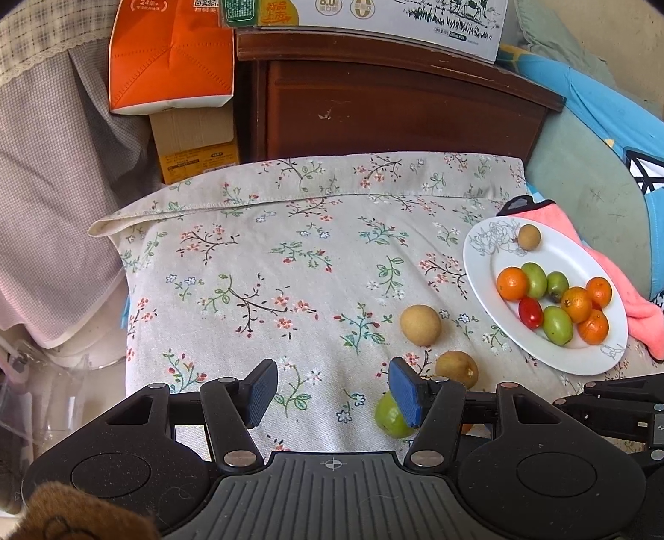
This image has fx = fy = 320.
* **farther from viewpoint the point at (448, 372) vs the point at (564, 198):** The point at (564, 198).
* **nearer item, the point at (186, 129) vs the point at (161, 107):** The point at (161, 107).
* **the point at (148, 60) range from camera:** 11.1 in.
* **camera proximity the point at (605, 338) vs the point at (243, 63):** The point at (605, 338).
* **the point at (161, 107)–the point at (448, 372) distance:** 16.8 in.
